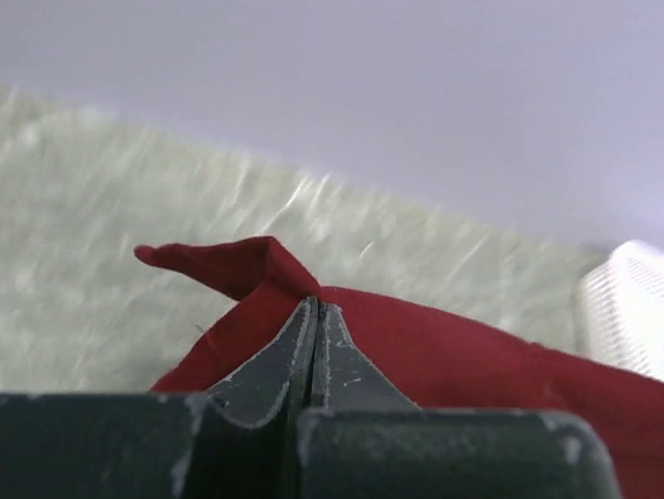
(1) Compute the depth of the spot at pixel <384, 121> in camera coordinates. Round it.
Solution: 53 cm.
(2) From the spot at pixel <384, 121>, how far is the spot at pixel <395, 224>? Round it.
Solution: 19 cm.
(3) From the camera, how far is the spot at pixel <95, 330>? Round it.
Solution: 44 cm.
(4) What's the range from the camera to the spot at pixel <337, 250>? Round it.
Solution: 62 cm.
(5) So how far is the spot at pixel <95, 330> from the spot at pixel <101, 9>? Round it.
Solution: 27 cm.
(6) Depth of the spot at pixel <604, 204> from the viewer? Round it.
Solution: 71 cm.
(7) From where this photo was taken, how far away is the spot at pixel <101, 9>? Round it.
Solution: 40 cm.
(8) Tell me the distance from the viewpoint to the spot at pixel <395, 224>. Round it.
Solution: 69 cm.
